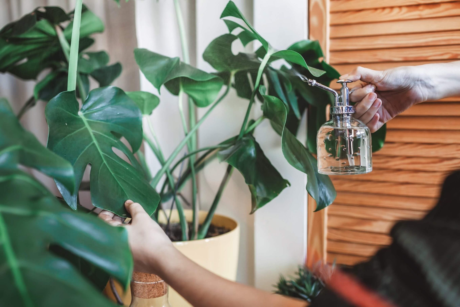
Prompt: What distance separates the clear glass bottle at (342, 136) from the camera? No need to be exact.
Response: 80 centimeters

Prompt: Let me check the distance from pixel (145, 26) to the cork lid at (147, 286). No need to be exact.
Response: 68 centimeters

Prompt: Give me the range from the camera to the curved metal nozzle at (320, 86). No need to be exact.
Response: 79 centimeters

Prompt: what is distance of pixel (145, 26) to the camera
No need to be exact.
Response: 120 centimeters

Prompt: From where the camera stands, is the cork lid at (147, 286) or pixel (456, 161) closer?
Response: The cork lid at (147, 286)

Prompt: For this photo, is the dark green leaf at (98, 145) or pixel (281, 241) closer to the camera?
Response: The dark green leaf at (98, 145)

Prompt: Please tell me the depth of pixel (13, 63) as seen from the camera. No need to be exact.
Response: 114 centimeters

